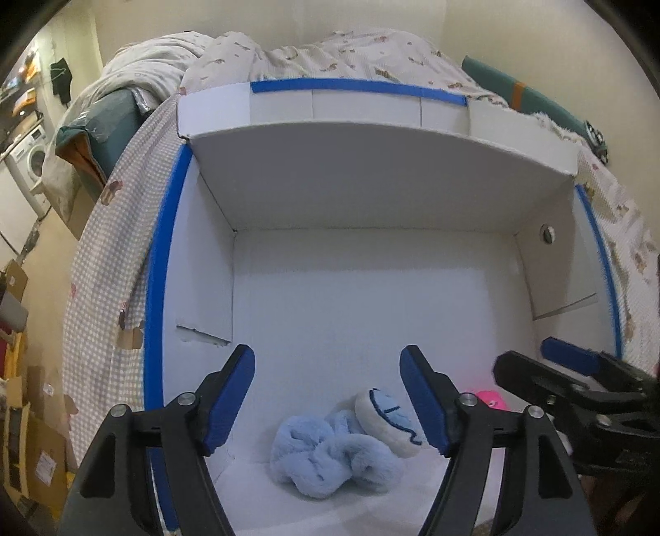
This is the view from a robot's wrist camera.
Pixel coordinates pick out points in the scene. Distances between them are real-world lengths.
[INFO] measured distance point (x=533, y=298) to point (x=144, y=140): 600 millimetres
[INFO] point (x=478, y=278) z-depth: 232 millimetres
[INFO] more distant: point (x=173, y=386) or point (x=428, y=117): point (x=428, y=117)
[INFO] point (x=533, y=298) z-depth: 222 millimetres
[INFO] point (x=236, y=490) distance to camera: 119 millimetres
